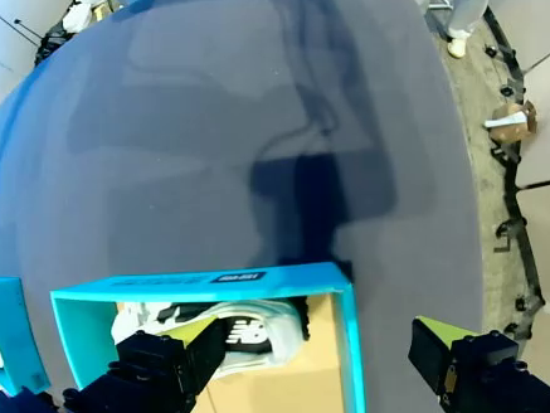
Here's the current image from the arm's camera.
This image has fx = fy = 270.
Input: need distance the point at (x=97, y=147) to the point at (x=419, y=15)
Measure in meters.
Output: about 0.657 m
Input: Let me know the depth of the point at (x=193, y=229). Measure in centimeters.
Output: about 36.9 cm
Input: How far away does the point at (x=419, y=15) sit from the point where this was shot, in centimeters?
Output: about 36.2 cm
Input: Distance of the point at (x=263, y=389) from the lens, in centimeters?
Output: about 33.0 cm
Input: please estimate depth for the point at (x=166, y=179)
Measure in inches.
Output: about 15.1 in
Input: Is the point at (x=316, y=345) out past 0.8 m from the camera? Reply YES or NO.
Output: NO
